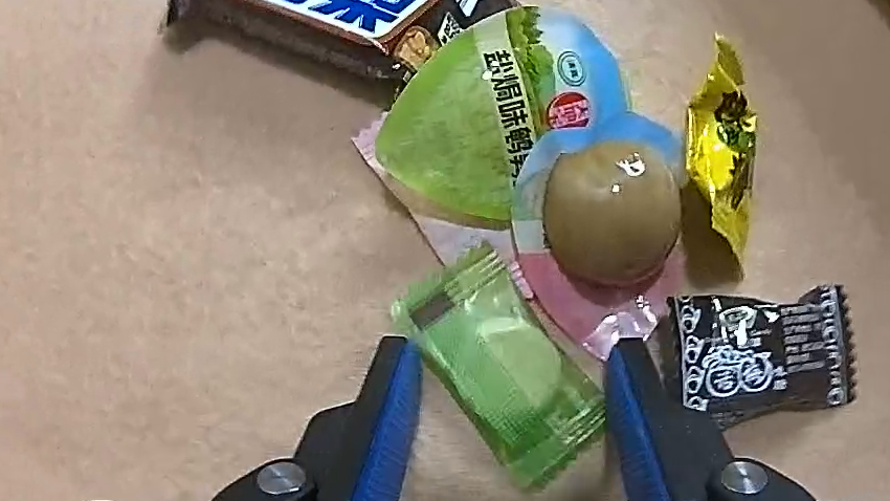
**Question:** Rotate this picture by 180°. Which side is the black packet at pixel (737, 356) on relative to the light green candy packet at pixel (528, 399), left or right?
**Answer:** Left

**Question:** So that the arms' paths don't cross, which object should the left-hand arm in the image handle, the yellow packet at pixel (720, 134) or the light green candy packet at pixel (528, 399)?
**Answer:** The light green candy packet

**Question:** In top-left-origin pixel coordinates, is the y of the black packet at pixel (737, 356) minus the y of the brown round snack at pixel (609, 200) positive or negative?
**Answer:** Positive

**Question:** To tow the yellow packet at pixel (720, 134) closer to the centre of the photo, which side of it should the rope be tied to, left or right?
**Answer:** Left

